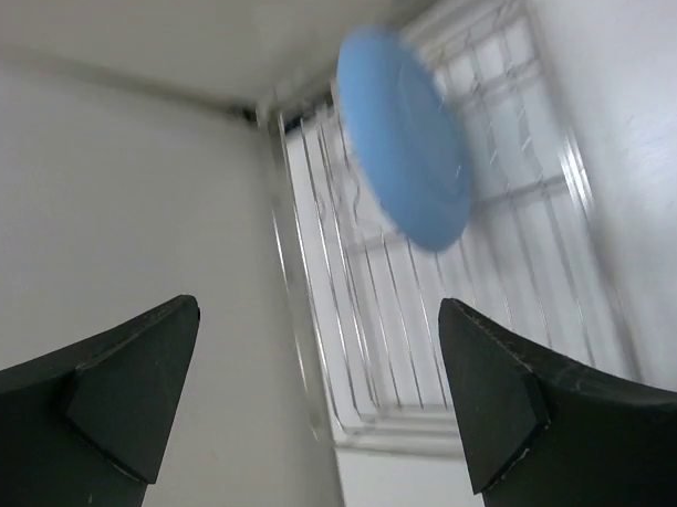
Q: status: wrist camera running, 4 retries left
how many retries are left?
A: 4 retries
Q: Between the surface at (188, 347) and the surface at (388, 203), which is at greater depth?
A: Of the surface at (188, 347) and the surface at (388, 203), the one sitting further away is the surface at (388, 203).
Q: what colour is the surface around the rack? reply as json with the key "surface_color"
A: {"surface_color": "white"}
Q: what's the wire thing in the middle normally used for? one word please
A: drying
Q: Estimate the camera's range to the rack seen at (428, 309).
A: Along the camera's viewing axis, the rack seen at (428, 309) is 19.4in out.
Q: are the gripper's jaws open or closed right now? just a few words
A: they're open
